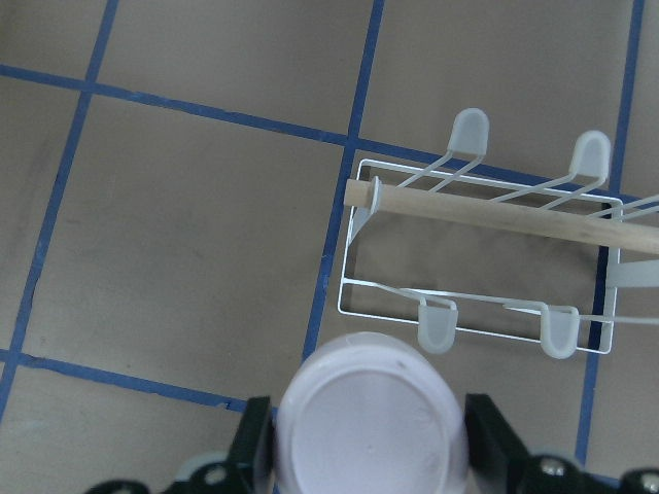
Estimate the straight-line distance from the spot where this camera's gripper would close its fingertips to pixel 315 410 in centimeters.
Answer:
2.5

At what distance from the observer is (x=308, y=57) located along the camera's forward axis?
426 millimetres

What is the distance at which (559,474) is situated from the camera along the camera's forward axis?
0.342 feet

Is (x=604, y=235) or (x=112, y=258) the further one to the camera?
(x=112, y=258)

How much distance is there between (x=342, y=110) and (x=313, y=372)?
317mm

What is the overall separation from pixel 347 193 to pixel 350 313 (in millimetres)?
179

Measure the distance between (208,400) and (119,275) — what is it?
12.9 cm

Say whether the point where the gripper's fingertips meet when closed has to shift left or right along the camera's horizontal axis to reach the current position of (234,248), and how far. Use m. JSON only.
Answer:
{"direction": "left", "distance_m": 0.094}

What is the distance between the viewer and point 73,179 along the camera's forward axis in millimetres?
410

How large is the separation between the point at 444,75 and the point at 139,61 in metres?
0.270

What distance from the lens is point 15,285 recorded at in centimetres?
40.0

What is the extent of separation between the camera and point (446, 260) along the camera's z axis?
1.340 feet

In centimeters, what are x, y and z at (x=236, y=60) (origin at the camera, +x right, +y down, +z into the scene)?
(-8.4, -16.6, 42.4)

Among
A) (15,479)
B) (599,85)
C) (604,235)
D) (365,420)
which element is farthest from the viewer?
(599,85)

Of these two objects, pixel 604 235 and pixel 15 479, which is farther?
pixel 15 479

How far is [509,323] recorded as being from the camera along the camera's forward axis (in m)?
0.404

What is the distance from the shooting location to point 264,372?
15.61 inches

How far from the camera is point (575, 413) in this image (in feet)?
1.306

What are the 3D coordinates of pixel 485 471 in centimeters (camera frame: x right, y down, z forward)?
(4.3, 6.3, 13.4)

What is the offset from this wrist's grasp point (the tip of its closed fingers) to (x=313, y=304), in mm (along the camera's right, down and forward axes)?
(-27, -10, 243)

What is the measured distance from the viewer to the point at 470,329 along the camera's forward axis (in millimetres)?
400

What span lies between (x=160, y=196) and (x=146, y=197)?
1.1 cm

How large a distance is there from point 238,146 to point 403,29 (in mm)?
182

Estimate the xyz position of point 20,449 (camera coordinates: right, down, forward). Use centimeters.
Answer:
(-25.3, 16.5, 38.7)

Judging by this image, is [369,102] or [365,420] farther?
[369,102]

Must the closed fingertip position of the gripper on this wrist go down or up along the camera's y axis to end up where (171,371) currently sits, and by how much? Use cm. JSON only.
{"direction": "down", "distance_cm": 4.5}

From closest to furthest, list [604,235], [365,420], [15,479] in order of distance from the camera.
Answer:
[365,420]
[604,235]
[15,479]
